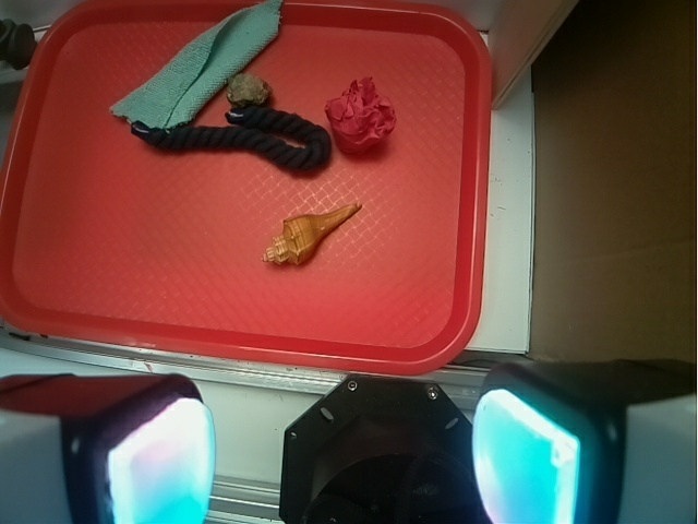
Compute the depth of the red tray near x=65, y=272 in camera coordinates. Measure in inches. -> Estimated at 11.8 in.
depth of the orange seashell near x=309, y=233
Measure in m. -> Somewhere near 0.273 m.
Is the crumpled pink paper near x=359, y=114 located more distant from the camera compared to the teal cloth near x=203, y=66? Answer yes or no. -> no
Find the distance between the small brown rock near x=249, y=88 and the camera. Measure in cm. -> That's 28.3 cm.
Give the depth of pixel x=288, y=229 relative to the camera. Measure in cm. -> 27.2 cm, roughly.
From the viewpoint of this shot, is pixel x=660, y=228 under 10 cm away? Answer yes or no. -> no
